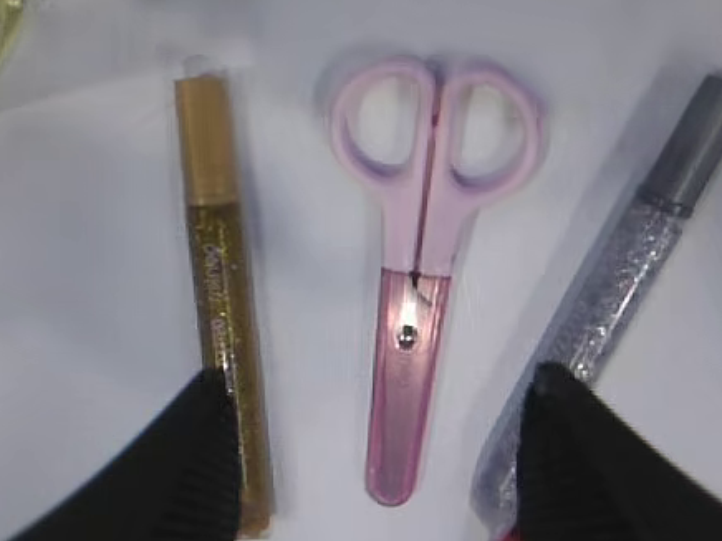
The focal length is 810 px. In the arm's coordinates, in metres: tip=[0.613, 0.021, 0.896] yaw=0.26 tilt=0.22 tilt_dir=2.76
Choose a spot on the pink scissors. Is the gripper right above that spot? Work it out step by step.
Pink scissors: at (431, 201)
Where the gripper would land: (430, 211)
Gap right in the picture ≈ 0.001 m
Gap up in the picture ≈ 0.002 m
Picture right, in the arm's axes = (cos(yaw), sin(yaw)) = (cos(0.26), sin(0.26)) = (0.966, 0.257)
Picture up, in the arm's axes = (-sin(yaw), cos(yaw)) = (-0.257, 0.966)
Move = gap right × picture right + gap up × picture up = 0.001 × (0.966, 0.257) + 0.002 × (-0.257, 0.966) = (0.000, 0.002) m
Goal = tip + move = (0.613, 0.021) + (0.000, 0.002) = (0.613, 0.023) m
Distance to move = √(0.000² + 0.002²) = 0.002 m
Lined up (within 0.02 m)? 0.002 < 0.02, so yes
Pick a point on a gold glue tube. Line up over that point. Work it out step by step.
Gold glue tube: at (221, 283)
Where the gripper would land: (430, 211)
Gap right in the picture ≈ -0.054 m
Gap up in the picture ≈ -0.020 m
Picture right, in the arm's axes = (cos(yaw), sin(yaw)) = (cos(0.26), sin(0.26)) = (0.966, 0.257)
Picture up, in the arm's axes = (-sin(yaw), cos(yaw)) = (-0.257, 0.966)
Move = gap right × picture right + gap up × picture up = -0.054 × (0.966, 0.257) + (-0.020) × (-0.257, 0.966) = (-0.047, -0.033) m
Goal = tip + move = (0.613, 0.021) + (-0.047, -0.033) = (0.566, -0.012) m
Distance to move = √((-0.047)² + (-0.033)²) = 0.057 m
Lined up to begin with (within 0.02 m)? 0.057 ≥ 0.02, so no
